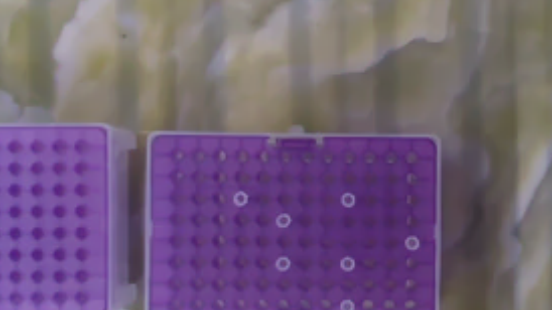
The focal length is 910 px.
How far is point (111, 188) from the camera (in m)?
0.377
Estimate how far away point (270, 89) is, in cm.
42.2
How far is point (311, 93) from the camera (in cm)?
42.2
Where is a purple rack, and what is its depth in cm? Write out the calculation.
Position in the image: (293, 218)
Endpoints: (150, 229), (438, 229)
Apparent size = 438 - 150 = 288 px
Real size: about 11.9 cm
Depth = focal length * real size / apparent size = 910 * 11.9 / 288 = 37.6 cm
